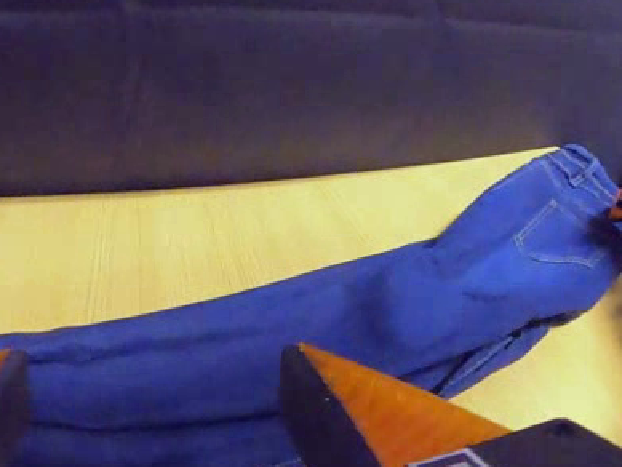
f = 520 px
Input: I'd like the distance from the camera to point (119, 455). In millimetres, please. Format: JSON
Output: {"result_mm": 302}
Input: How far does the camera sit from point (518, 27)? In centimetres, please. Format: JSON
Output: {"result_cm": 53.3}
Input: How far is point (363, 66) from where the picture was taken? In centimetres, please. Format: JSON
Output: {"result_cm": 50.9}
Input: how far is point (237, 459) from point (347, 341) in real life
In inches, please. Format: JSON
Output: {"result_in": 5.5}
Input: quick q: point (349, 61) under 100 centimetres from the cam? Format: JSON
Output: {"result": true}
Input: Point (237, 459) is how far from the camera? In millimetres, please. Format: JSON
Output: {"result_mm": 318}
